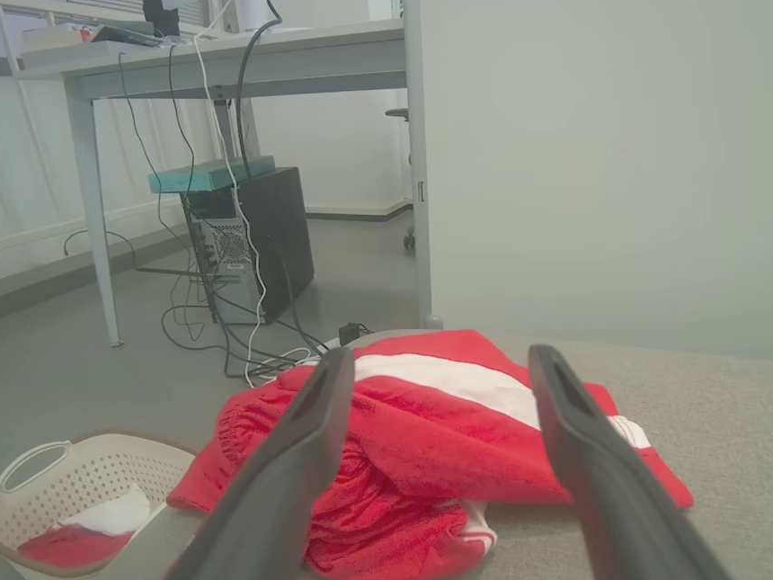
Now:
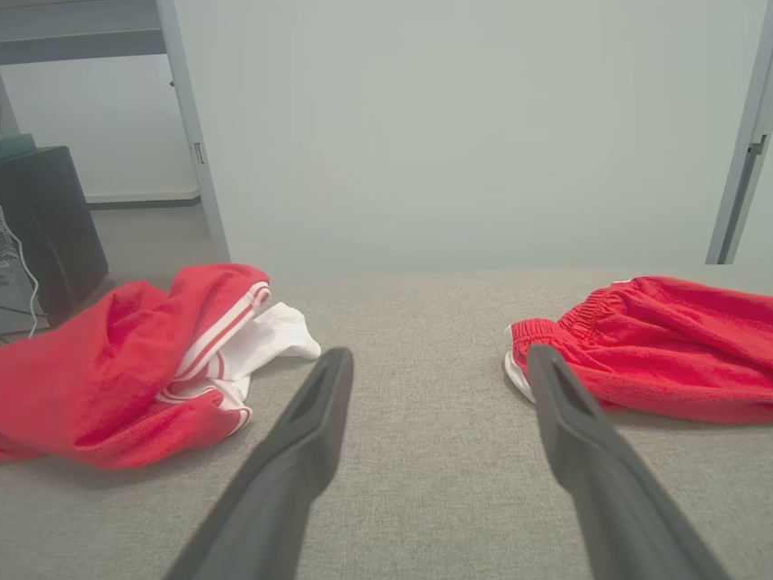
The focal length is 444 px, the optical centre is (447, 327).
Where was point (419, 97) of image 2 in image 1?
[661, 143]
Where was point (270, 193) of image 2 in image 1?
[481, 234]
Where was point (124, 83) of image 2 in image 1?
[346, 111]
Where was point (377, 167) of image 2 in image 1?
[599, 216]
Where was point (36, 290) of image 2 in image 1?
[263, 296]
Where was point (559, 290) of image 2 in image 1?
out of view
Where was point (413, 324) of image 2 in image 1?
[673, 438]
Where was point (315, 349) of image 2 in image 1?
hidden
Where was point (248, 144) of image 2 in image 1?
[469, 185]
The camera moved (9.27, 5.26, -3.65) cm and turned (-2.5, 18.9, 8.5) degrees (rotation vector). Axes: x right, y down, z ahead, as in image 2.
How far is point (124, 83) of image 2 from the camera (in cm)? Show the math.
Match in image 1: (346, 111)
Lens distortion: too large to triangulate
Depth by eye ≈ 233.4 cm
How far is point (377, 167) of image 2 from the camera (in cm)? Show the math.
Match in image 1: (599, 216)
Lens distortion: small
With the camera's turn undone = (599, 216) rotated by (2.5, -18.9, -8.5) degrees = (430, 191)
Disparity in x = 430 - 377 = 53 px
Pixels from centre = 430 - 447 = -17 px
Depth = (focal length * move right - pixels from centre * move ahead) / disparity = (444 * 9.27 - (-17) * (-3.65)) / 53 = (4115.88 - 62.05) / 53 = 4053.83 / 53 = 76.5 cm
